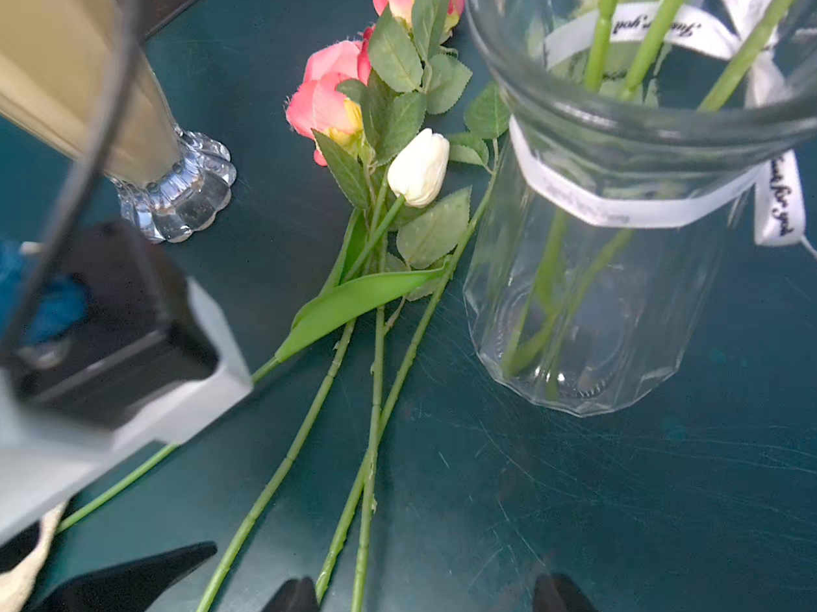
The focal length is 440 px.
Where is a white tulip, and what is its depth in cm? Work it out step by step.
Location: (417, 169)
Edge pixels: (404, 199), (437, 134)
Size in the image = √((437 - 404)² + (199 - 134)²) = 73 px
Actual size ≈ 4.4 cm
Depth = focal length · actual size / size in the image = 440 · 4.4 / 73 = 26.5 cm
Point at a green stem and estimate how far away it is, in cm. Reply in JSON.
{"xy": [435, 298], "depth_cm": 27.9}
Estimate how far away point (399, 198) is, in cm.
28.1
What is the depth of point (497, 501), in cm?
23.5
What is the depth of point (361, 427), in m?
0.260
